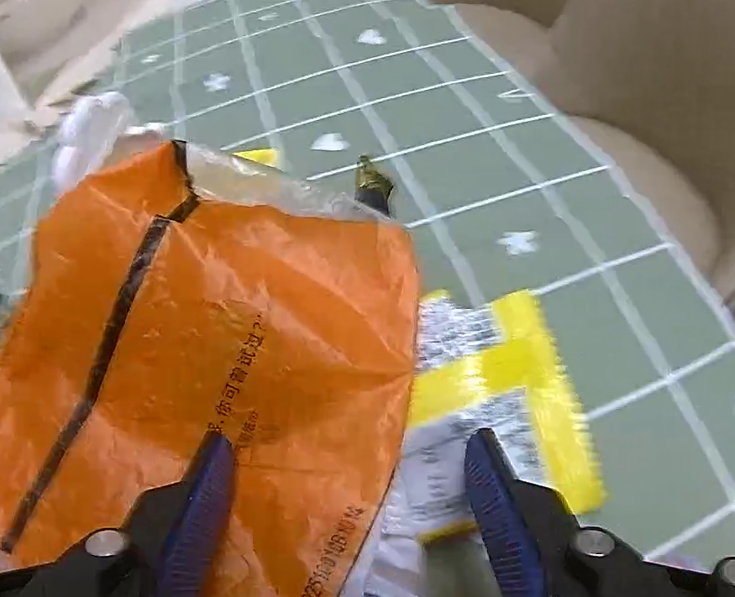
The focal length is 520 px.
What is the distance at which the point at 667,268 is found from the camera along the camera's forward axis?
174 millimetres

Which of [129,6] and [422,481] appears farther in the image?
[129,6]

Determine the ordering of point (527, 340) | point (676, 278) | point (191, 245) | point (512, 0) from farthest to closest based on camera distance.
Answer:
point (512, 0) → point (676, 278) → point (527, 340) → point (191, 245)

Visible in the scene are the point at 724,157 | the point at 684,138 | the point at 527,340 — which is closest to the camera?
the point at 527,340

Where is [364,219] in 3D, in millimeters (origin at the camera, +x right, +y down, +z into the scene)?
(-1, -21, 139)

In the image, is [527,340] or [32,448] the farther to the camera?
[527,340]

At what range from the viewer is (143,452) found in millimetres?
101

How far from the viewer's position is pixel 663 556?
0.118m

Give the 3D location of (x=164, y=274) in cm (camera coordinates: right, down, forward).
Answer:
(-4.6, -0.6, 11.1)

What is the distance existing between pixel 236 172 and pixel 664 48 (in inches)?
27.34

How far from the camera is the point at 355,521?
0.098m

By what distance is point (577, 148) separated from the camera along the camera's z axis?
0.715ft

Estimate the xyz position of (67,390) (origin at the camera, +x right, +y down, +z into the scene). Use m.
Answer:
(-0.068, 0.021, 0.103)

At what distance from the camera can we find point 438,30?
0.301m

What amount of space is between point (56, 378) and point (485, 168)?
0.597ft

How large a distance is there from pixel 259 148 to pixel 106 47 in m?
0.261

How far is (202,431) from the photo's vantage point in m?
0.106

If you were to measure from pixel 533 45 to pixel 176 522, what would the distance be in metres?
0.957

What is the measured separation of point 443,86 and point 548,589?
248 mm

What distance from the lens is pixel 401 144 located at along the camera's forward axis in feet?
0.766

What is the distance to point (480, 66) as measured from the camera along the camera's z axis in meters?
0.268

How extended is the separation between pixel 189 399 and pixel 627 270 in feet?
0.509
